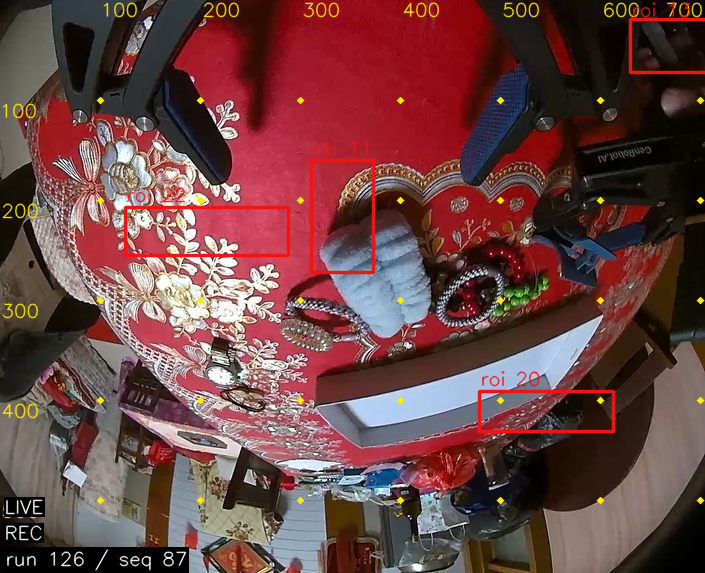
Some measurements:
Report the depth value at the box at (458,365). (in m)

0.229m

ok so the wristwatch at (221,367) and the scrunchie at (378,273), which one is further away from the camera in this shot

the wristwatch

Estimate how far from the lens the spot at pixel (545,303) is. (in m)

0.227m

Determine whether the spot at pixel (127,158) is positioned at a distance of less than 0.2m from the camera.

yes

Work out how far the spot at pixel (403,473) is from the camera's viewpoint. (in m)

0.577m

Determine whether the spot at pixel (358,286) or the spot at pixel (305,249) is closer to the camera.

the spot at pixel (358,286)

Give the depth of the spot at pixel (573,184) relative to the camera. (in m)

0.101m

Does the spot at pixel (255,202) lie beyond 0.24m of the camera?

no

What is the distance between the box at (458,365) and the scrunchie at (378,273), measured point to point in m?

0.157m

